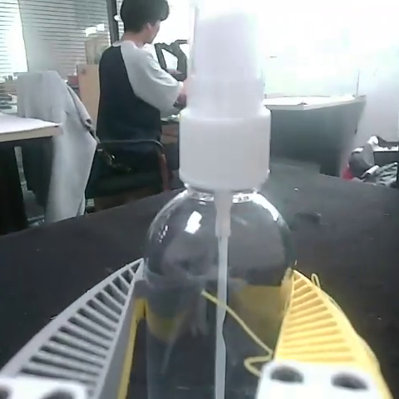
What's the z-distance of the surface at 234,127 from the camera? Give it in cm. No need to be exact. 9
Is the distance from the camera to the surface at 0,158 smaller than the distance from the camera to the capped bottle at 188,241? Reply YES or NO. NO
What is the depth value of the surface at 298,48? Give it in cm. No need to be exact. 243
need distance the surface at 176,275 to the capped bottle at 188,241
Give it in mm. 10
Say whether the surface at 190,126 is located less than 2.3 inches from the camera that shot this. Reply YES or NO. NO
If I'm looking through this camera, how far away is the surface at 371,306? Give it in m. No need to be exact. 0.21
